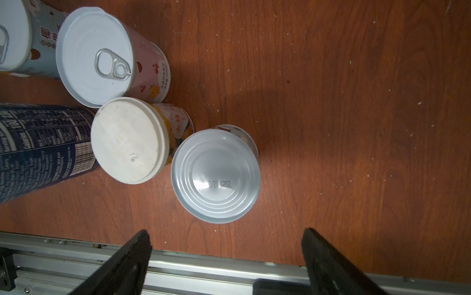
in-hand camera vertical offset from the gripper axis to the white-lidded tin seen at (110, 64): Up by 8.1 cm.
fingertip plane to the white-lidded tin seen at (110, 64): 9.0 cm.
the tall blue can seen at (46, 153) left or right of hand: Left.
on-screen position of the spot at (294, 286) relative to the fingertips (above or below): Below.
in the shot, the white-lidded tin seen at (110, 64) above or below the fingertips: Above.
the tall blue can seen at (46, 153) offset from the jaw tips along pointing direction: 7.1 cm.
